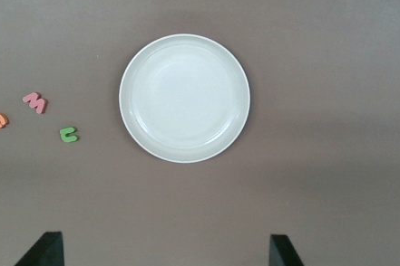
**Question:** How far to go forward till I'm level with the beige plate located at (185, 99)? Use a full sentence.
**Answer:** In the pointing direction, the distance still to close between the jaws and the beige plate located at (185, 99) is 15.7 in.

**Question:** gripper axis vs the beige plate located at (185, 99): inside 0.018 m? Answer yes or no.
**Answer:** no

